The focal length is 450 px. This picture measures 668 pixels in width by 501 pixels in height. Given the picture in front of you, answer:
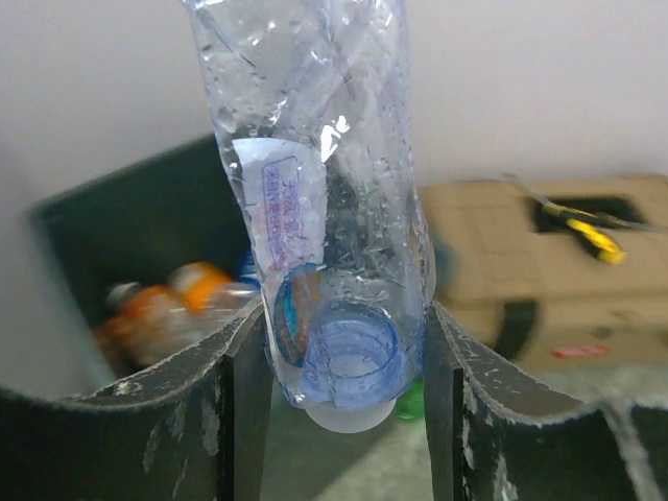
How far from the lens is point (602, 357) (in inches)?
24.47

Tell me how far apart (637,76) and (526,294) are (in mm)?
334

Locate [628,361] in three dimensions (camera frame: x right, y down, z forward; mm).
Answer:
(443, 167, 636)

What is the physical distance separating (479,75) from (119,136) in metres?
0.461

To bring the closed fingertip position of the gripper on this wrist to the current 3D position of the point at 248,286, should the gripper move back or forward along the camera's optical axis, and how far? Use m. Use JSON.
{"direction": "forward", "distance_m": 0.351}

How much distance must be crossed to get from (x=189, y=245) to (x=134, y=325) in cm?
12.0

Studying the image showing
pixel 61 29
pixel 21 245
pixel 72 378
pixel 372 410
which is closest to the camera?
pixel 372 410

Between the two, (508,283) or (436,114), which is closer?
(508,283)

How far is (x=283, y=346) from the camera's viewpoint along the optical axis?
10.5 centimetres

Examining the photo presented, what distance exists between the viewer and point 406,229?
10.2 centimetres

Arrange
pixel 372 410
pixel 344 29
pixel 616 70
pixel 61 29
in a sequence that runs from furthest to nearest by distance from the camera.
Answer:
pixel 616 70
pixel 61 29
pixel 372 410
pixel 344 29

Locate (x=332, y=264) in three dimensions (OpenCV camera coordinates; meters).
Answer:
(0.000, 0.003, 0.099)

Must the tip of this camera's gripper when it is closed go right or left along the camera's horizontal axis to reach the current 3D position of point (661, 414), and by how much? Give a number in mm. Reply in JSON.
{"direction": "right", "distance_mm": 18}

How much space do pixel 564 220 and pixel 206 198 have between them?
0.446m

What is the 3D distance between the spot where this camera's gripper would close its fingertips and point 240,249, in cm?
47.1

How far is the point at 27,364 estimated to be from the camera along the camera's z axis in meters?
0.584

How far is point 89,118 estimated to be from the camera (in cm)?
57.4

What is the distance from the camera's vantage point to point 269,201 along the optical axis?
86mm

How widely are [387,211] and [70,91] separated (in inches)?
22.89

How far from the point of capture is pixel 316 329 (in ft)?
0.346

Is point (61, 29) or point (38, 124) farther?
point (38, 124)

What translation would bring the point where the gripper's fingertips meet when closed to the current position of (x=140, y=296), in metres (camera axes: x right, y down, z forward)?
(-0.207, 0.030, 0.337)

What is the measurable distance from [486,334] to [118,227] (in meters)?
0.425

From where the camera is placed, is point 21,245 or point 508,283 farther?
point 21,245

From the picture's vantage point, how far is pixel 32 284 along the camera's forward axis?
61.1 centimetres

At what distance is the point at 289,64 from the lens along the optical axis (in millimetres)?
81

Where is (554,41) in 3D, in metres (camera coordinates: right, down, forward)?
(0.268, -0.254, 0.523)
